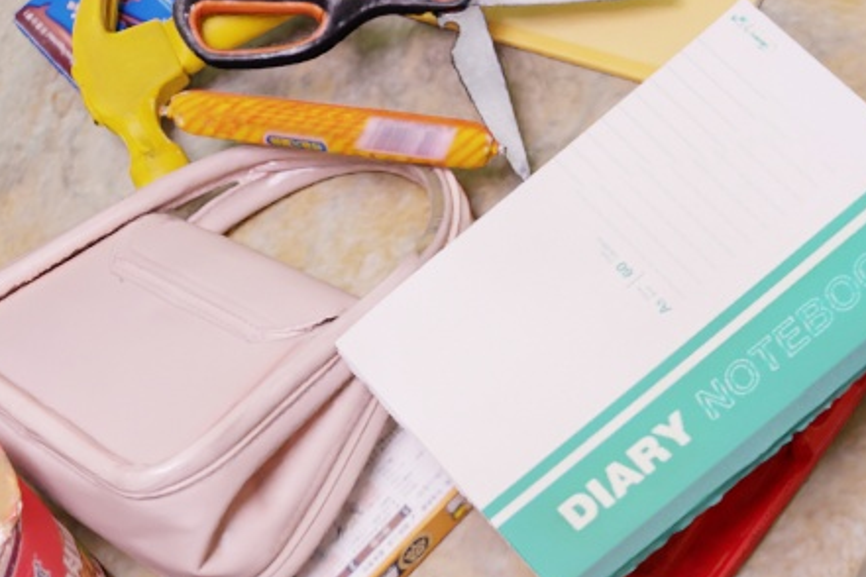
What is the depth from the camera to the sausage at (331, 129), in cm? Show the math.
Opposite edges: (162, 110), (499, 149)
True size across the line of sight ≈ 15.1 cm
Size in pixels = sqrt((499 - 162)^2 + (149 - 110)^2) = 339 px
Focal length ≈ 1800 px
Distance from the camera = focal length * true size / size in pixels = 1800 * 15.1 / 339 = 80.2 cm
